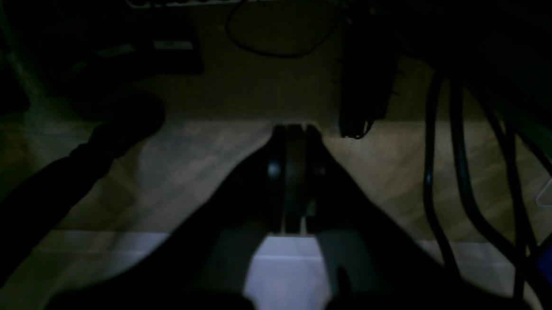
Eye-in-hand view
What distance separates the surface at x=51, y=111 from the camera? 608 mm
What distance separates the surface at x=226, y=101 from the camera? 554 mm
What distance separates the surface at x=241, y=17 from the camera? 454 mm
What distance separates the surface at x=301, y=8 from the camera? 437 mm
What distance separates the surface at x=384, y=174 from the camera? 645 mm
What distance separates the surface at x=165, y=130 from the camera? 614 mm
